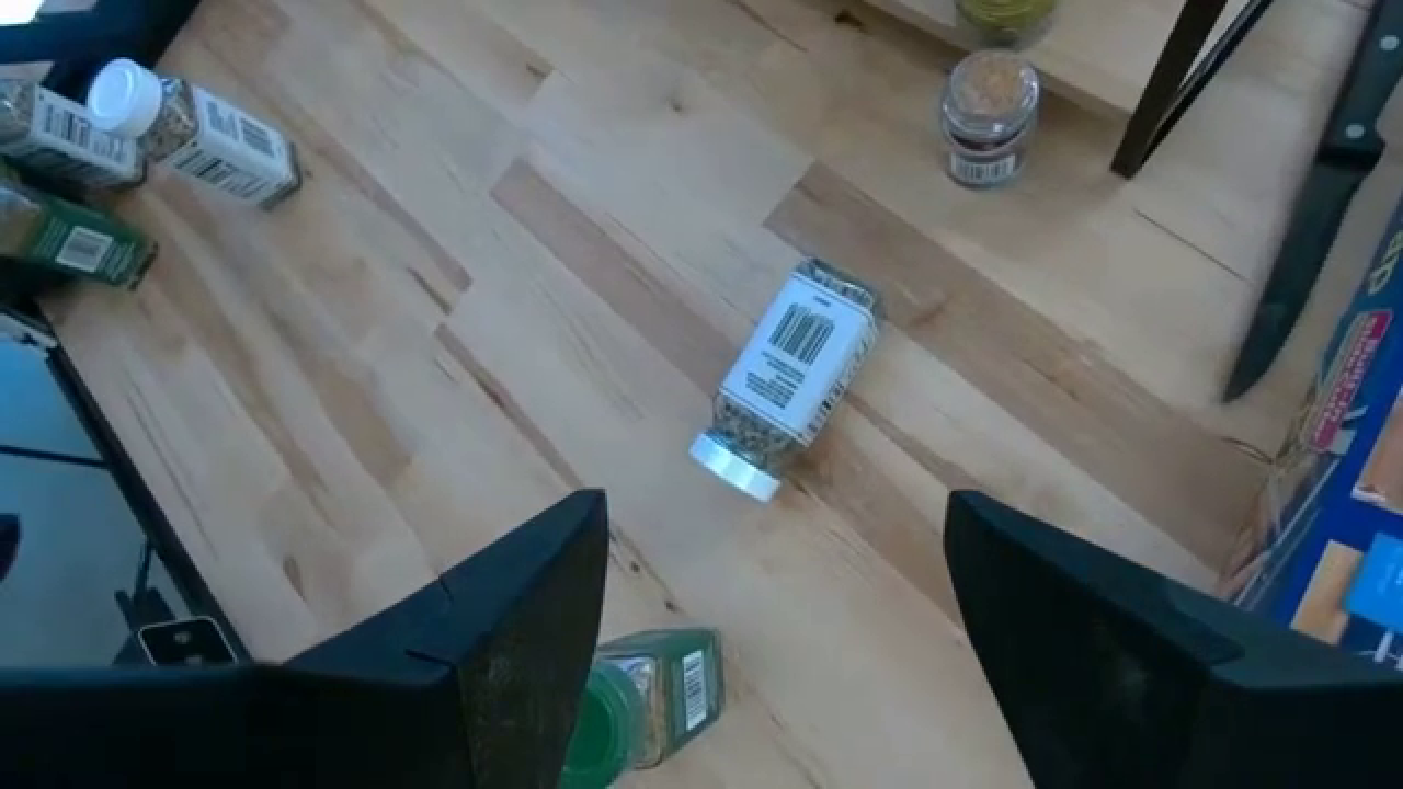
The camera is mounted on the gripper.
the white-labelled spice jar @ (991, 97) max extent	0.062 m.
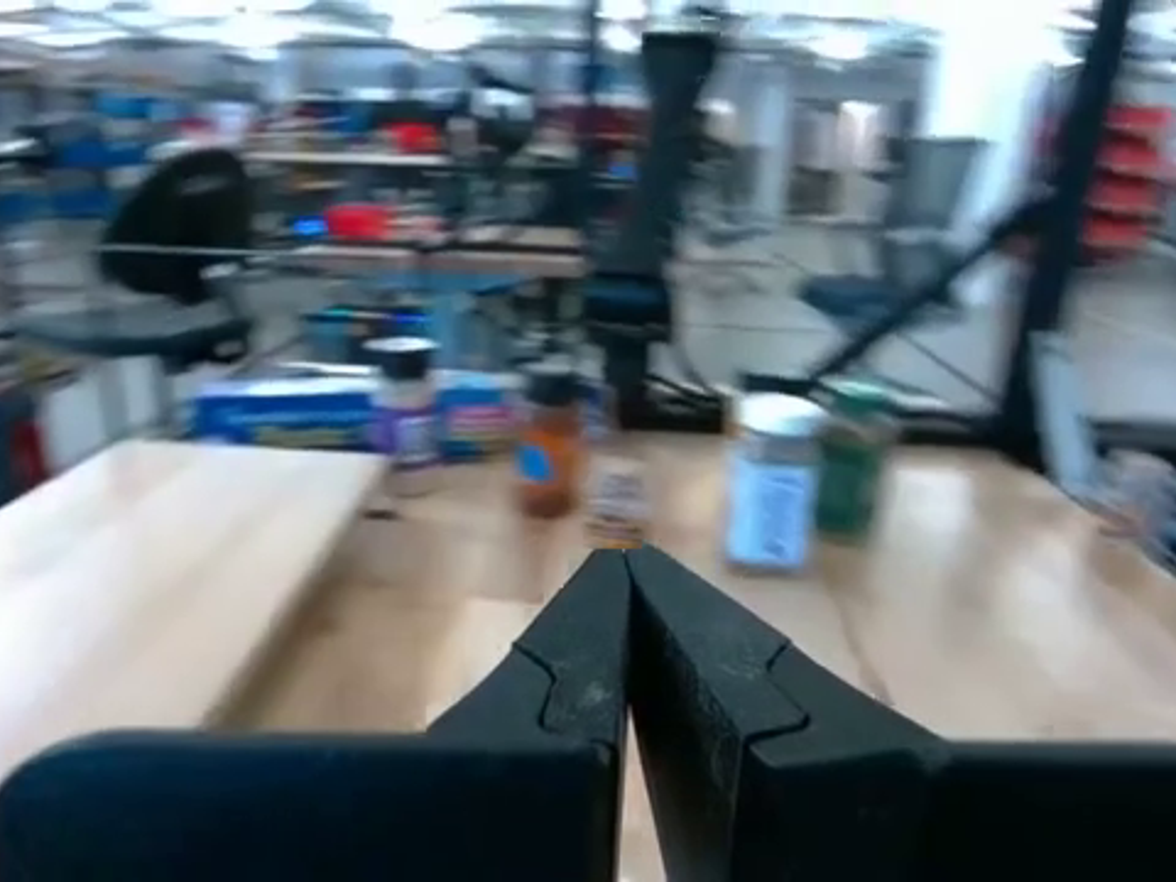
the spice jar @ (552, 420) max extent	0.109 m.
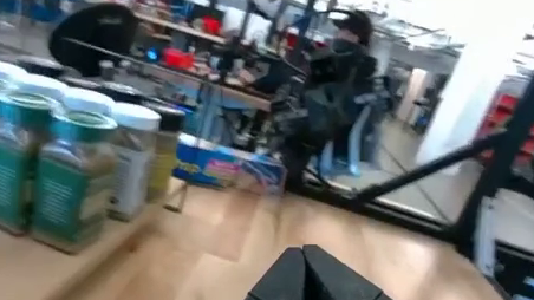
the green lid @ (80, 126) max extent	0.044 m.
